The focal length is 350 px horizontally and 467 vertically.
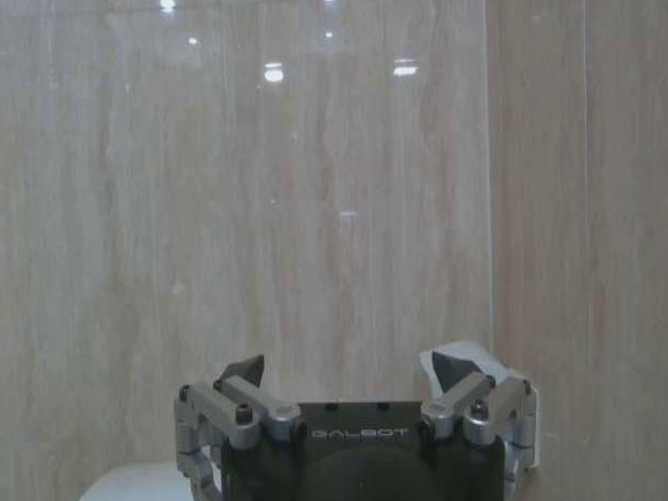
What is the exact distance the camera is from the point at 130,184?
2.141ft

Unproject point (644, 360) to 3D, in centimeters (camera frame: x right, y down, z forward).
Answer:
(29.5, 7.8, 32.5)

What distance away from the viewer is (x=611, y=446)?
0.366 metres

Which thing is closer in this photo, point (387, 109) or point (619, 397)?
point (619, 397)

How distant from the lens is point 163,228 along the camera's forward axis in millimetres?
651

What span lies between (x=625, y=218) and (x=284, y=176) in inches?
19.54

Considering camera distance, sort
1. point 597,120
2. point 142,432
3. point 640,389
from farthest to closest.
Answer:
point 142,432 > point 597,120 > point 640,389

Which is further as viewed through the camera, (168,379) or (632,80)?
(168,379)

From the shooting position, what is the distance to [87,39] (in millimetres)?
652

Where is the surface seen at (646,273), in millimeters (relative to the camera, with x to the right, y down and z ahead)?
(292, 16, 320)

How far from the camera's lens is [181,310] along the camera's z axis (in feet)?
2.120

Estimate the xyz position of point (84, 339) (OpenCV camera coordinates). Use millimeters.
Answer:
(-459, 124, 644)

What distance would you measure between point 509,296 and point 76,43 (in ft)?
2.790

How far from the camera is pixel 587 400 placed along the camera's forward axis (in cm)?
40.0

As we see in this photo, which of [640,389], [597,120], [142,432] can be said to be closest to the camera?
[640,389]

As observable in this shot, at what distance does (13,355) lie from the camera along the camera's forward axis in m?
0.644

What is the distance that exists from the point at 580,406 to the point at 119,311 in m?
0.734

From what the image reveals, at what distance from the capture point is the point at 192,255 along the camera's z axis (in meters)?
0.650

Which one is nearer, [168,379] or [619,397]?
[619,397]

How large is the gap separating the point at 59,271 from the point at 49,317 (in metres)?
0.067

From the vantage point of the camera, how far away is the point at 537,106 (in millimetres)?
490

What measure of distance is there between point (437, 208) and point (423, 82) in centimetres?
17.7

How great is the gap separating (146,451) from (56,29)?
1.991 feet
